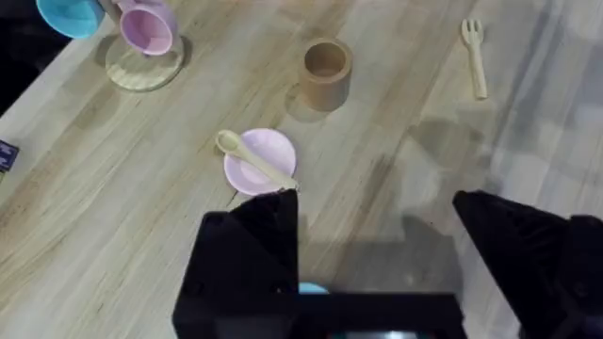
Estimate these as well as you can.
As the crow flies, the round wooden coaster at 141,69 to the spoon-like utensil at 254,161 is 19.8 cm.
The camera depth at the pink mug at 147,26 is 38.1 cm.
When the spoon-like utensil at 254,161 and the spot at 126,92 are compared by distance to the camera, the closer is the spoon-like utensil at 254,161.
The distance between the lens and the round wooden coaster at 141,69 is 42.8 cm.
The actual distance between the spot at 431,231 and the pink plate at 271,149 is close to 19.1 cm.
